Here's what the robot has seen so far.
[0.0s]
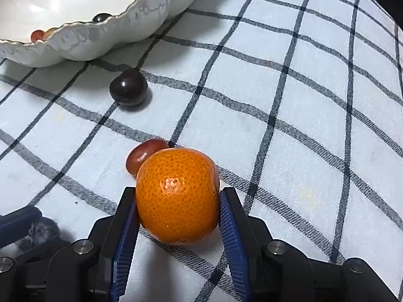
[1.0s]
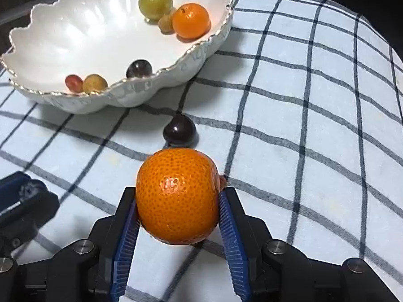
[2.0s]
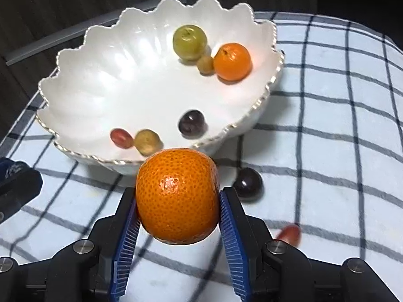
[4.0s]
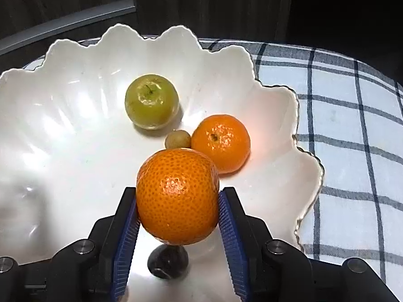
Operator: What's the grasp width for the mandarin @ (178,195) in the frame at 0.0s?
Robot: About 1.3 in across.
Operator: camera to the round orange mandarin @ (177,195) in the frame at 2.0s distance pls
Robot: It's 4.1 in away.
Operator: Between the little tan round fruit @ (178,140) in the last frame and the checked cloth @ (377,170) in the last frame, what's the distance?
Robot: That's roughly 7.5 in.
